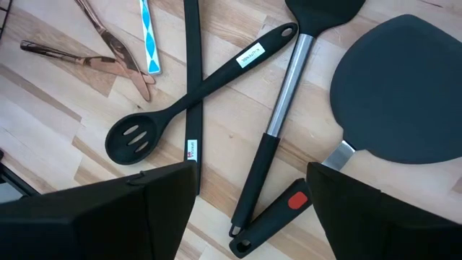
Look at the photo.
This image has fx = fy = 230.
The in-plane displacement between the gripper axis and the broad black turner seen at <397, 94> amounts to 14 cm right and 1 cm up.
Depth-wise, along the approach, the broad black turner seen at <397, 94> lies in front of the fingers by 12 cm.
